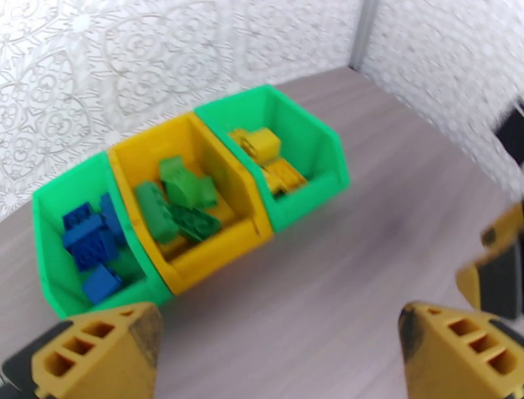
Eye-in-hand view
From the blue brick at x=102, y=283, in which camera directions and by how much does the green lego at x=160, y=225 lie? Left/right, up/down, forward/back please. Roughly is fine. Answer: 6 cm right, 6 cm up, 3 cm forward.
Given the fingertips' 28 cm straight-line range, does the yellow bin at x=183, y=262 lie out of range? Answer: No.
